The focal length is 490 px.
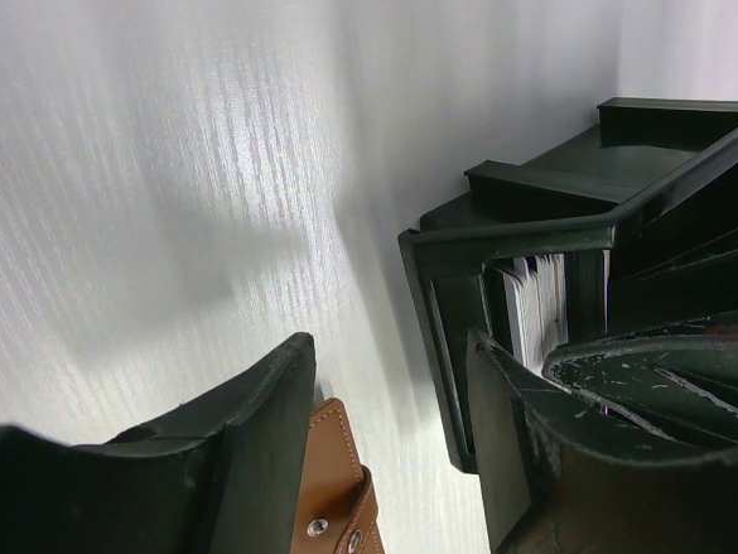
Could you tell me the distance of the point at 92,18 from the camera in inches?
4.83

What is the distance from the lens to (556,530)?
6.6 centimetres

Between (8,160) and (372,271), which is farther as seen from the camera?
(372,271)

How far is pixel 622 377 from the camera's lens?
15.3 cm

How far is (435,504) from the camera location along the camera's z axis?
0.27 metres

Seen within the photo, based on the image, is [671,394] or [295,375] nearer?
[295,375]

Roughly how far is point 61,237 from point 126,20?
0.06 meters

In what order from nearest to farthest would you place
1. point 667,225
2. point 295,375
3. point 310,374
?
point 295,375 < point 310,374 < point 667,225

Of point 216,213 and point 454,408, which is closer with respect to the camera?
point 216,213

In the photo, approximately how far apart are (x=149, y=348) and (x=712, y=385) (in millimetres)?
171

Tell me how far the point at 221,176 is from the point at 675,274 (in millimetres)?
151

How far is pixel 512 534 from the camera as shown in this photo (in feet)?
0.29

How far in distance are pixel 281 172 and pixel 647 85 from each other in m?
0.21

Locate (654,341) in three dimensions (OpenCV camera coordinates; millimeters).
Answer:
(86, 19, 144)

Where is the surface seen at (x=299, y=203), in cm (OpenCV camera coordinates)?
(-2.3, -2.5, 16.8)

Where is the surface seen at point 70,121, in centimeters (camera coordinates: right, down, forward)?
(-7.6, -3.9, 12.6)

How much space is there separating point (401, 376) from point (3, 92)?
0.17 metres

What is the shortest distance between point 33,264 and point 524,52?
0.628 feet

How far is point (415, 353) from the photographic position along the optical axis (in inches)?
8.71

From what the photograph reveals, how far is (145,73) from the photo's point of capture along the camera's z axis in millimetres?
132

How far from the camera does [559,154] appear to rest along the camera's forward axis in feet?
0.72

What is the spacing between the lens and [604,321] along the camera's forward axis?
16.8 cm

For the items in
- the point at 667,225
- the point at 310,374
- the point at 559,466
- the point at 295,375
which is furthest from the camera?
the point at 667,225
